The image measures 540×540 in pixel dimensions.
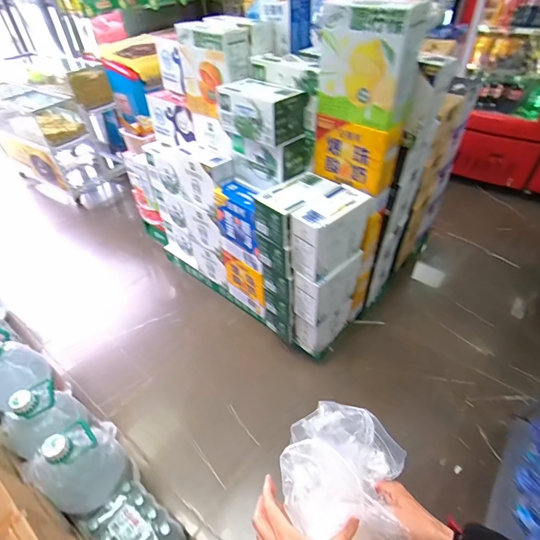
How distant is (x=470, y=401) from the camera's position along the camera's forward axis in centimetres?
134.8

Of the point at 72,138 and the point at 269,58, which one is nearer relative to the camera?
the point at 269,58

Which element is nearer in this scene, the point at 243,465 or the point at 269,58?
the point at 269,58

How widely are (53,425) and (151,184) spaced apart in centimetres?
115.8

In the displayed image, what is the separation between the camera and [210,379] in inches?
60.58

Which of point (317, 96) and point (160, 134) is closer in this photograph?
point (317, 96)

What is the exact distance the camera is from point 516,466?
1.11 metres

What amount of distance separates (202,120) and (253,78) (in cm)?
30.2

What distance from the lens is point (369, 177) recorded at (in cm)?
112.1

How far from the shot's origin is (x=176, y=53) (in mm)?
1376

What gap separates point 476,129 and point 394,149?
1497 mm

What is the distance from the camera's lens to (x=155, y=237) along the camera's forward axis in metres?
2.19

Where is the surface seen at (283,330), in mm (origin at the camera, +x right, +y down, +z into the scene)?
(59, 268, 1490)

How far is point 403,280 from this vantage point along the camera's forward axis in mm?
1772

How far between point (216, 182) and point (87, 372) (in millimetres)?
1217

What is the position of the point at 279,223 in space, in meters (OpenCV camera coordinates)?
(0.033, -0.155, 1.107)

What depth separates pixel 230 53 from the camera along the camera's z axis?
1117mm

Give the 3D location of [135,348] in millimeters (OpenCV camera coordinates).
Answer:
(-676, 393, 1694)

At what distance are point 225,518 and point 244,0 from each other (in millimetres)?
1824

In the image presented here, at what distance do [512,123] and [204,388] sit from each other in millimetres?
2300

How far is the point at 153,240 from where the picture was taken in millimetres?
2290

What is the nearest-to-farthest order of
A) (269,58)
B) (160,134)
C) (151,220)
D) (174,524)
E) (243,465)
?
(174,524), (269,58), (243,465), (160,134), (151,220)

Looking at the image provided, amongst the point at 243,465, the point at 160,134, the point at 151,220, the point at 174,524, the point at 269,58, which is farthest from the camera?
the point at 151,220
